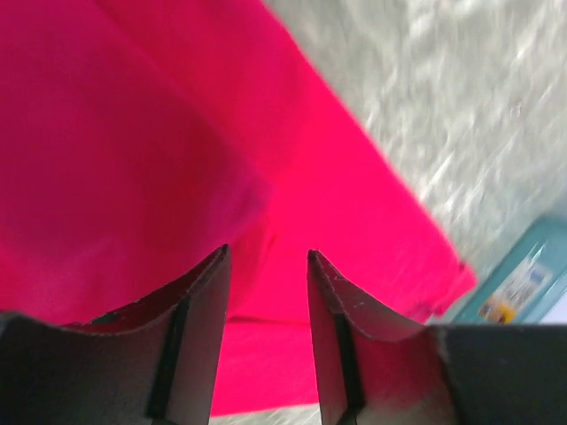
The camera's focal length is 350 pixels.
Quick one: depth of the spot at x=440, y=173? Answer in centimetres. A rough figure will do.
32

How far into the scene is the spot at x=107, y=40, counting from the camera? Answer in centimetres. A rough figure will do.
12

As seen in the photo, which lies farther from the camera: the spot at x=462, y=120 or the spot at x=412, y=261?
spot at x=412, y=261

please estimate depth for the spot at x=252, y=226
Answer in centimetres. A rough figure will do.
21

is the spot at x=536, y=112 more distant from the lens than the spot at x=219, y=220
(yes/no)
yes

